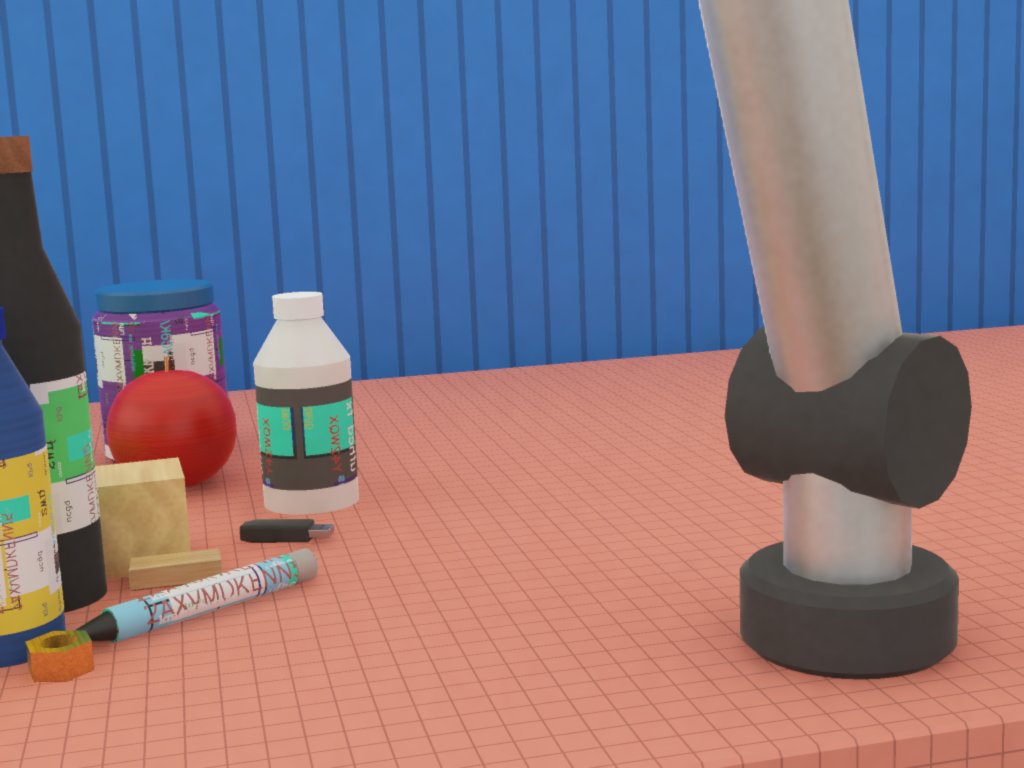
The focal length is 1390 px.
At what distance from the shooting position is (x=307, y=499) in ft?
2.76

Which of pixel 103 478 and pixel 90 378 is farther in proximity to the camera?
pixel 90 378

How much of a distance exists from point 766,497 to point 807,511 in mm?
262

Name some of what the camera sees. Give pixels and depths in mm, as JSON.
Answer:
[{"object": "block", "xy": [173, 569], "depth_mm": 716}, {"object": "USB stick", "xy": [283, 530], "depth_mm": 783}]

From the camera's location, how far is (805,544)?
0.58m

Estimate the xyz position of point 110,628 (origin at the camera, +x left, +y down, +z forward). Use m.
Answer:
(0.183, 0.111, 0.635)

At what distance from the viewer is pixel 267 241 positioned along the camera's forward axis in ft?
4.32

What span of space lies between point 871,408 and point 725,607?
15.3cm

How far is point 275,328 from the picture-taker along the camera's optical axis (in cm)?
84.3

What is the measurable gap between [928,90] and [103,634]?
1107 millimetres

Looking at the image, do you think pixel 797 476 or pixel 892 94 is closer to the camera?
pixel 797 476

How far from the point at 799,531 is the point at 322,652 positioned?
0.21 m

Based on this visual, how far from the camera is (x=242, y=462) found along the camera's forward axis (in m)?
0.98

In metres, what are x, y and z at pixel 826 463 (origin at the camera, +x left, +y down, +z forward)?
(-0.127, 0.032, 0.561)

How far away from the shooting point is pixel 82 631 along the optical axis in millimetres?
619

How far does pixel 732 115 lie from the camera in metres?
0.53

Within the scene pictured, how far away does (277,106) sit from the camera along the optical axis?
129.9 cm

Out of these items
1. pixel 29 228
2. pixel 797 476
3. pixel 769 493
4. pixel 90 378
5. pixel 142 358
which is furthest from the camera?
pixel 90 378
